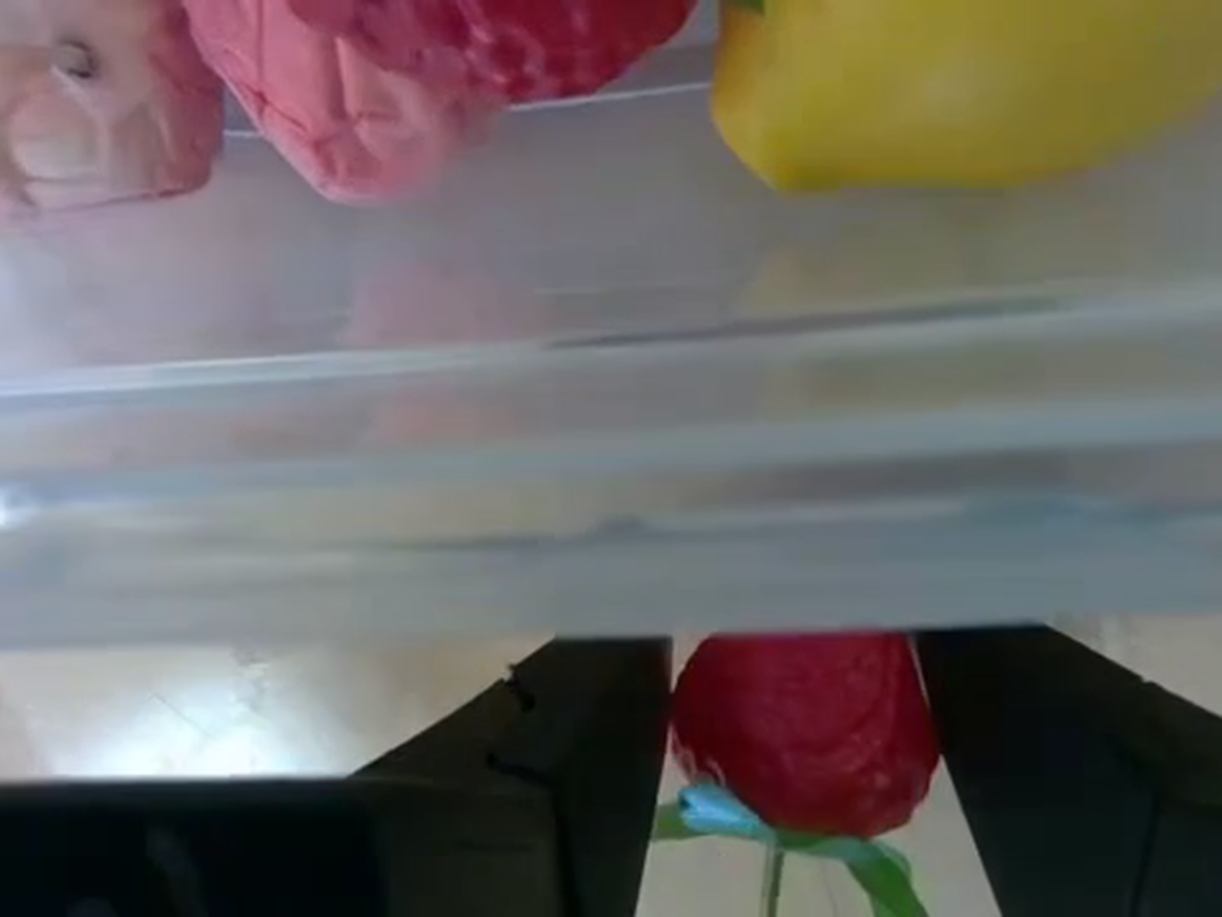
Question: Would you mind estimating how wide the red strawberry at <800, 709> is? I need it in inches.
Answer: roughly 0.8 inches

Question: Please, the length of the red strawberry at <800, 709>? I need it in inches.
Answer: roughly 1.1 inches

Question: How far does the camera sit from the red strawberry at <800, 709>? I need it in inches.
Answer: roughly 3.5 inches

